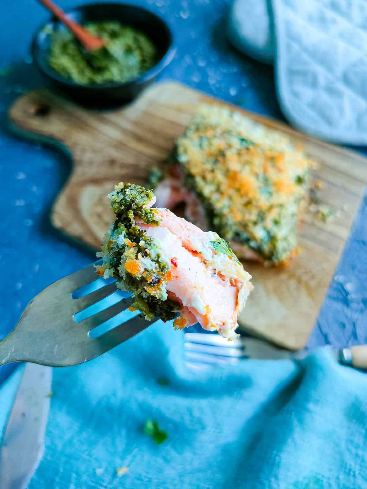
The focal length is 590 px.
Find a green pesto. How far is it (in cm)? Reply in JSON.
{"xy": [138, 251], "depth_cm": 20.0}
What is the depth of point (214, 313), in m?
0.207
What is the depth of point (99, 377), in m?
0.277
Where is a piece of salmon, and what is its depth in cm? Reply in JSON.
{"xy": [172, 264], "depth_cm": 20.1}
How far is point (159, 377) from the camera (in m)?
0.281
